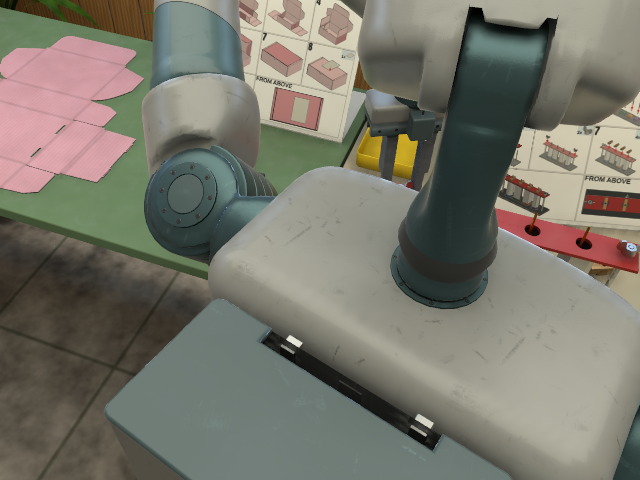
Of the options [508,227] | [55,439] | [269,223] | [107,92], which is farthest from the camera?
[55,439]

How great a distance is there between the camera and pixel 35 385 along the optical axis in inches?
69.08

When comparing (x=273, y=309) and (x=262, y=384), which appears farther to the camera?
(x=273, y=309)

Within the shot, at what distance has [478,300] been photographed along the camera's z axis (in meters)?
0.410

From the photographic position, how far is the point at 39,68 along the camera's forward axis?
140.1 centimetres

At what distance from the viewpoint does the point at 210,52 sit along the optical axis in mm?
593

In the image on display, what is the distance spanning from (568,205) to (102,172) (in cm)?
88.3

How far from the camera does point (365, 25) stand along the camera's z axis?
1.030ft

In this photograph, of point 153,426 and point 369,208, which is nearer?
point 153,426

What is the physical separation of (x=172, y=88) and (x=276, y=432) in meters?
0.367

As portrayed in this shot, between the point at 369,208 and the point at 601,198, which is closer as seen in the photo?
the point at 369,208

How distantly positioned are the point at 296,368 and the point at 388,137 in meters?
0.543

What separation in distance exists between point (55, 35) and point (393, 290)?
1.419 meters

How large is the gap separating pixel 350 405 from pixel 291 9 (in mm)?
1034

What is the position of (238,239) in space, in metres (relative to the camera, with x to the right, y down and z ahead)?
(-0.061, 0.000, 0.446)

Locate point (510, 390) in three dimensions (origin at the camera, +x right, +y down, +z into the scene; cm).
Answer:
(11.6, 9.2, 36.5)

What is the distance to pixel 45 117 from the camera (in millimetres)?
1277

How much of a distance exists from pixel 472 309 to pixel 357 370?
0.291 ft

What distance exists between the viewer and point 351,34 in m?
1.184

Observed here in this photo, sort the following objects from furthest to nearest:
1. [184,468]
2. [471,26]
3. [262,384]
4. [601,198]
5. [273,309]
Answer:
[601,198] → [273,309] → [262,384] → [184,468] → [471,26]

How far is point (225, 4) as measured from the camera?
24.61 inches

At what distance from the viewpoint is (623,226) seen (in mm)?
1101

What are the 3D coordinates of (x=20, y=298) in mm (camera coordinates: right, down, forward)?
(-981, 192, 1962)
